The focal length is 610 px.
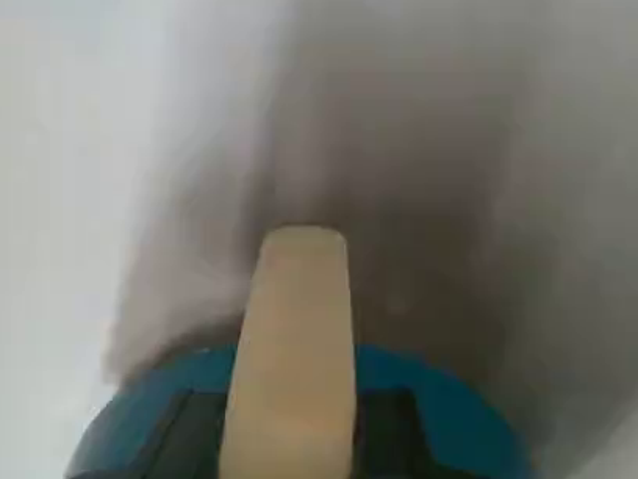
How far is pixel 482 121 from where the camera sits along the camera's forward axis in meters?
0.226

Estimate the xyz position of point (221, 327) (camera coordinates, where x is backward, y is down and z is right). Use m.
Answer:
(-0.277, 0.040, -0.044)

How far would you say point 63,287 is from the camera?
26.8 cm

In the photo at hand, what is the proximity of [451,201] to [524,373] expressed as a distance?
0.328 feet

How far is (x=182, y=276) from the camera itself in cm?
26.4

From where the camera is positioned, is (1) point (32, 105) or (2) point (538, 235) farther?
(2) point (538, 235)

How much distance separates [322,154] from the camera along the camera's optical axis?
234 millimetres

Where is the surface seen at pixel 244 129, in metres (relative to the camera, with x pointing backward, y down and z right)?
(-0.230, -0.042, -0.028)

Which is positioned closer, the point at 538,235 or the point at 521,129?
the point at 521,129

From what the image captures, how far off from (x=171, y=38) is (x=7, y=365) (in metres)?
0.181

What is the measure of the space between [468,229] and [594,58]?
8.0 centimetres

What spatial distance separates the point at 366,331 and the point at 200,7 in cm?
15.3

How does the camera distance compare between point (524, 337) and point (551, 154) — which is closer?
point (551, 154)

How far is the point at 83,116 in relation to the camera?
0.753 feet

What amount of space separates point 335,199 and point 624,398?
17.6 cm

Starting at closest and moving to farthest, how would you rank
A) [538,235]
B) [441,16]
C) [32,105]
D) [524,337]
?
[441,16]
[32,105]
[538,235]
[524,337]

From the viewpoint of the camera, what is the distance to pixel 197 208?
0.812 ft

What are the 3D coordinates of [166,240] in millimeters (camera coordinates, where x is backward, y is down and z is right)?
(-255, 0, -64)

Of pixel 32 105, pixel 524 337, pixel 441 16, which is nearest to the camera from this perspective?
pixel 441 16

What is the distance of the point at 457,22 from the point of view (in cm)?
20.9

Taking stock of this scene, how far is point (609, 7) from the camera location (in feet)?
0.671

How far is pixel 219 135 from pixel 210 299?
77mm

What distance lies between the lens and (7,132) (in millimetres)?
234
